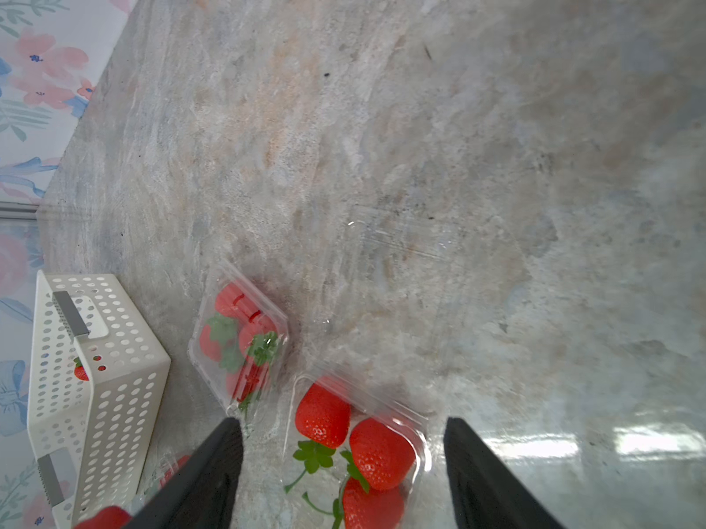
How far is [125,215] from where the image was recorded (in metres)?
0.42

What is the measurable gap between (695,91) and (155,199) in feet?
1.53

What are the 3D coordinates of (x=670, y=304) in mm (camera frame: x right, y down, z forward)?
(142, 16, 135)

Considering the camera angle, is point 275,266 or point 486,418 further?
point 275,266

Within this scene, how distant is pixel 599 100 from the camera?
144 mm

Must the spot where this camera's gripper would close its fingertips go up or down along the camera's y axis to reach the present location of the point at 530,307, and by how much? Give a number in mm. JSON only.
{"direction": "up", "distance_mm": 29}

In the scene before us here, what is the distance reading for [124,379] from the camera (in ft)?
1.05

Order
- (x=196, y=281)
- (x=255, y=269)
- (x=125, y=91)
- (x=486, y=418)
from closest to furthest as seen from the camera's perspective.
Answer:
(x=486, y=418) → (x=255, y=269) → (x=196, y=281) → (x=125, y=91)

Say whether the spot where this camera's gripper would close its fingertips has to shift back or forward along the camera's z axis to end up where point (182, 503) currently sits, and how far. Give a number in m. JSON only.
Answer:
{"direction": "back", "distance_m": 0.033}

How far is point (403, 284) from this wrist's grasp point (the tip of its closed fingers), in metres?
0.12

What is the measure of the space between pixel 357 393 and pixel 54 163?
2.604ft

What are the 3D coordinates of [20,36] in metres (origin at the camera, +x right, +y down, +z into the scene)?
(-0.458, -0.294, 0.399)

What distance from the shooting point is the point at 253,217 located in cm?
27.7

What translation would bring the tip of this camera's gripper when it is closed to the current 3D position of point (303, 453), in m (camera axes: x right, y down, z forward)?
(-0.033, 0.073, 0.112)

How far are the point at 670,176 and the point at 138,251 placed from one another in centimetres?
51.6

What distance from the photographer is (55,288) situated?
36.8 cm

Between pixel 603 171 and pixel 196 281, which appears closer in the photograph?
pixel 603 171

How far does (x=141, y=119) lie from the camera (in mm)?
382

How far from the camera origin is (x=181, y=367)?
1.182 feet

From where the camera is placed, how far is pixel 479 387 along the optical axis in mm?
179

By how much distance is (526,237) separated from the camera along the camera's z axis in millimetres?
163

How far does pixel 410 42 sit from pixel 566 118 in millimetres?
104

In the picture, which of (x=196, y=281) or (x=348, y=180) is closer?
(x=348, y=180)

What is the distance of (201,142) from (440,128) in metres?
0.26

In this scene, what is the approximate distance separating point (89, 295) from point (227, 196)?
0.26 metres

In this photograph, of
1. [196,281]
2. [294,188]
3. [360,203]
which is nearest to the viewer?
[360,203]

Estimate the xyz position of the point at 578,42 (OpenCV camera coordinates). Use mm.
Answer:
(110, -101, 147)
